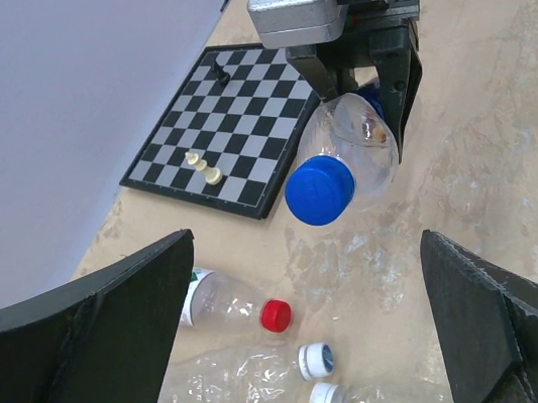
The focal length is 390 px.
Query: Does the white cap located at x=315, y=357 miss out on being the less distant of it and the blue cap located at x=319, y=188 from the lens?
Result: Yes.
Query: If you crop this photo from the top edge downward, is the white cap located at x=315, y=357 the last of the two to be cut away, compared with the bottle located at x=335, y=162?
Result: Yes.
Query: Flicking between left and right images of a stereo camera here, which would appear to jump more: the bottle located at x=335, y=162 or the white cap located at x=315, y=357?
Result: The bottle.
